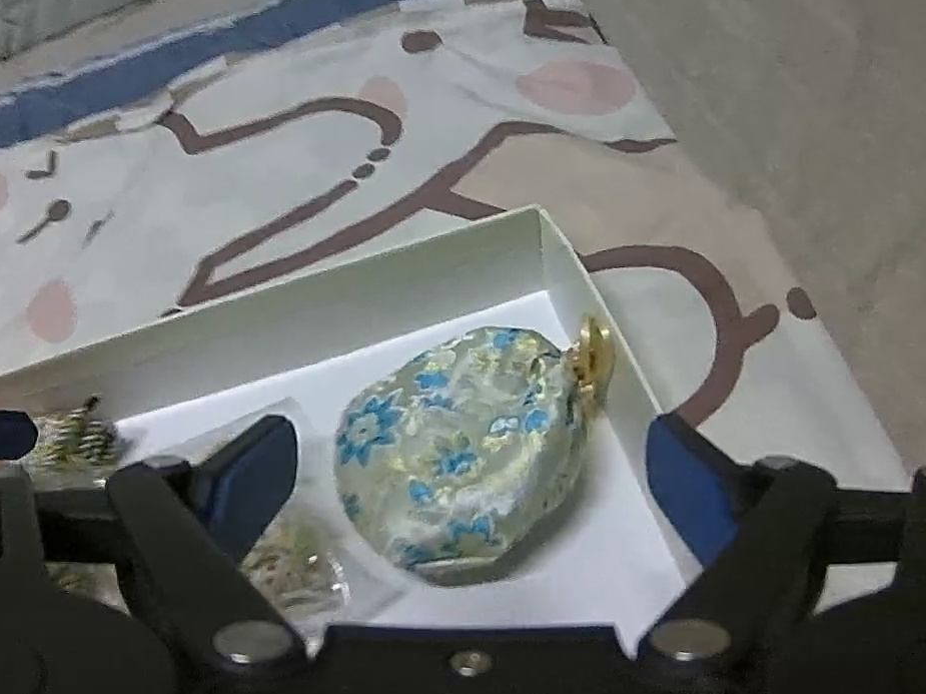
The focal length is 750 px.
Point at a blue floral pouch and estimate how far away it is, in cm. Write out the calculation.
Location: (458, 449)
Opposite edges: (366, 538), (594, 319)
Span in the image = sqrt((594 - 366)^2 + (538 - 319)^2) = 316 px
Real span: about 10.8 cm
Distance = focal length * real span / span in the image = 750 * 10.8 / 316 = 25.6 cm
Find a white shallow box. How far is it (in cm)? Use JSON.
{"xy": [313, 335], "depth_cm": 29.8}
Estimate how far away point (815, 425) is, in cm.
24.3
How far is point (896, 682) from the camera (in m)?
0.04
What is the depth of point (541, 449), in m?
0.23
